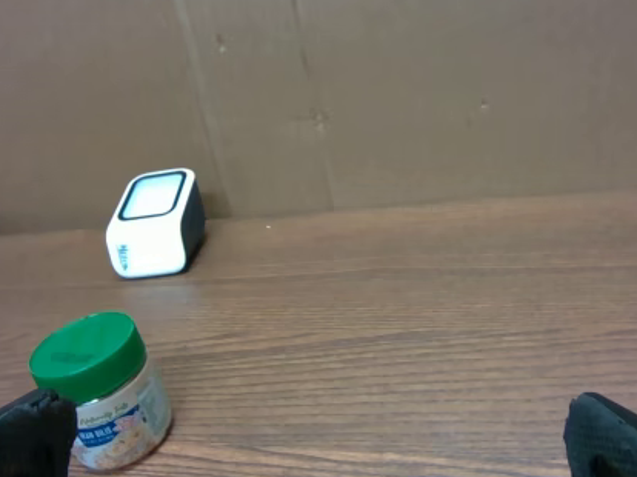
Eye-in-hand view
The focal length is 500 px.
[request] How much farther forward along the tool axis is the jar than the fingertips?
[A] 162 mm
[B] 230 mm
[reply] A
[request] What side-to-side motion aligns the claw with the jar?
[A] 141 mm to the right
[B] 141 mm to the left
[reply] B
